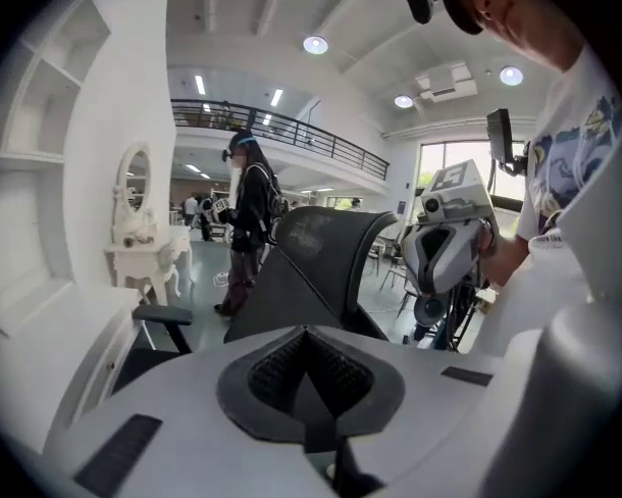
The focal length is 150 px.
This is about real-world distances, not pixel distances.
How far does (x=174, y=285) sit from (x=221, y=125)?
4.313 metres

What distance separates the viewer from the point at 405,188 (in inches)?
199.54

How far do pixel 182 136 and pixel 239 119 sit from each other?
5.236 ft

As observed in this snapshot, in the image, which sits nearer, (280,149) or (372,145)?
(280,149)

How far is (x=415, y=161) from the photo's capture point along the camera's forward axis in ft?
15.170

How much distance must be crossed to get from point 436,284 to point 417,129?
6.887m

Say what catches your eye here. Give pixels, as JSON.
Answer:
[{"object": "backrest", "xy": [309, 260]}]

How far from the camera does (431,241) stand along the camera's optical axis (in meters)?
0.155

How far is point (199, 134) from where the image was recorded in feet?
9.123

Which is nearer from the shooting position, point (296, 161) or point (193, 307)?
point (193, 307)

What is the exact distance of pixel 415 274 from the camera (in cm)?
12.3

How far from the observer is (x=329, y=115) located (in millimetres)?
4168

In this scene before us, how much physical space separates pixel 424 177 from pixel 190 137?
7.434 m

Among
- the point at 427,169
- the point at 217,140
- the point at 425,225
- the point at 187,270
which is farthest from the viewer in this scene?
the point at 427,169

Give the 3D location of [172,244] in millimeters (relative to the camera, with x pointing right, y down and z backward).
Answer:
(-1149, -43, -1010)

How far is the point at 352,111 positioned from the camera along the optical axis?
4.344 meters

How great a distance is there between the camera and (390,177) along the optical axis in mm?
5547

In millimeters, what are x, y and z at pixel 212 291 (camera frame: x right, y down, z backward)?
(-1252, 540, -1706)
